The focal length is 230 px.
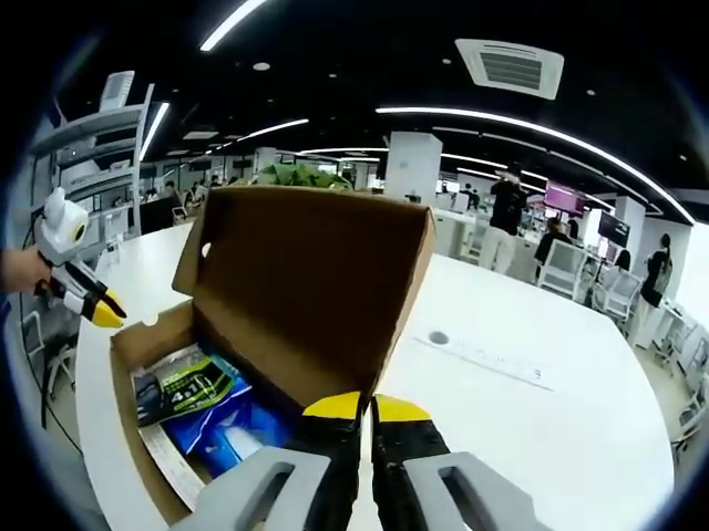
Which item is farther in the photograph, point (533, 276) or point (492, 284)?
point (533, 276)

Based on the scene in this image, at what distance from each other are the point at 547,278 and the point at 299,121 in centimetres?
541.2

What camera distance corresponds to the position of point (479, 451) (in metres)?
0.202

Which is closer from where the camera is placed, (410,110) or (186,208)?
(410,110)

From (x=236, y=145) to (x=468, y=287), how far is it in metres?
6.753

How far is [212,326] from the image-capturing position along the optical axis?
235mm

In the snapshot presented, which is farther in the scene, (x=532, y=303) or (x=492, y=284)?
(x=492, y=284)

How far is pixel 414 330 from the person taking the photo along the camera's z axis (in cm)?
43.8

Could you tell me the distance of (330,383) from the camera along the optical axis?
16.8 centimetres

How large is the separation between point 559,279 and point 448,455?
8.969 ft

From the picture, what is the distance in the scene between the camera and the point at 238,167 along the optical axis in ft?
16.686

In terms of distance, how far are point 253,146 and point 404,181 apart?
4169 millimetres

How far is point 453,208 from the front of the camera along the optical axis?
4863mm

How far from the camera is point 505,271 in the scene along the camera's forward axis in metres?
2.284

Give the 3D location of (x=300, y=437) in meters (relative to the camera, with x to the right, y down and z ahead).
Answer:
(-0.022, 0.052, 0.066)

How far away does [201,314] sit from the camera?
251 mm

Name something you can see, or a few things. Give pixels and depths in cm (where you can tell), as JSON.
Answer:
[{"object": "pack", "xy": [209, 404], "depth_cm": 15.8}, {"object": "table", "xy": [532, 431], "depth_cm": 21.5}, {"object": "lid", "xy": [310, 278]}]

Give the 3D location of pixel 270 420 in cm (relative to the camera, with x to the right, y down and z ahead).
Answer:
(-8.5, 12.4, 17.5)
